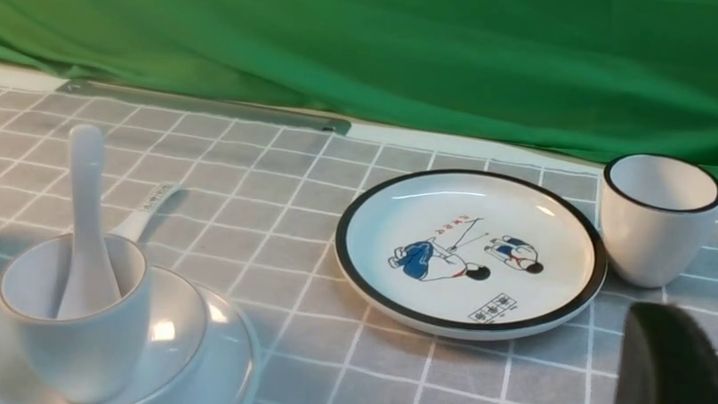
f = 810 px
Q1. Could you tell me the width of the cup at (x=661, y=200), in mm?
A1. 74 millimetres

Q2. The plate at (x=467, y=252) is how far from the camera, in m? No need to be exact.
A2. 0.59 metres

